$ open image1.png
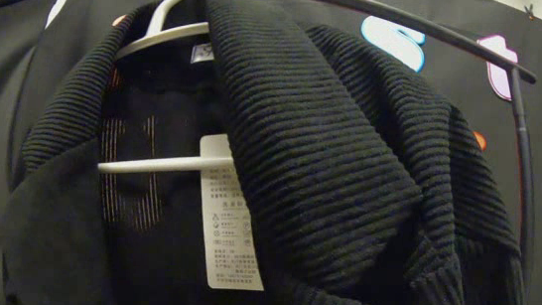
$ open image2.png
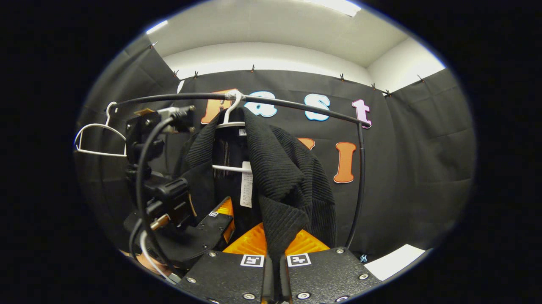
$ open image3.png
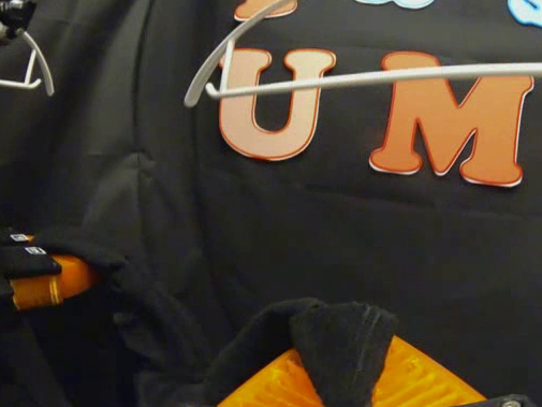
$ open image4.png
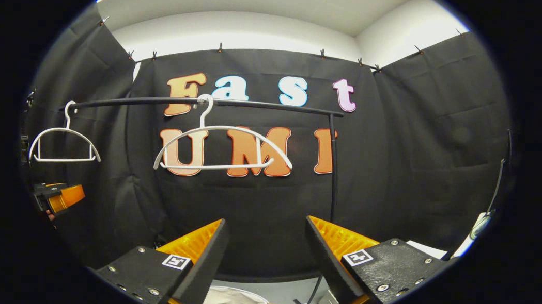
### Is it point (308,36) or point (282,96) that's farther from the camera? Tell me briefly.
It would be point (308,36).

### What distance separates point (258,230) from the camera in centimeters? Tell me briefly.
The depth is 92.7 centimeters.

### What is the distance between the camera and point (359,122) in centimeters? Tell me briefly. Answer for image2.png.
Looks like 36.7 centimeters.

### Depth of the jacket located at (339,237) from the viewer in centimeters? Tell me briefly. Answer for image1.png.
Around 9.2 centimeters.

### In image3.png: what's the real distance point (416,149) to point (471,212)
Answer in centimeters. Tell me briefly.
roughly 21.8 centimeters

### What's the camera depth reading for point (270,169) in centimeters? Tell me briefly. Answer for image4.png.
Depth: 94.1 centimeters.

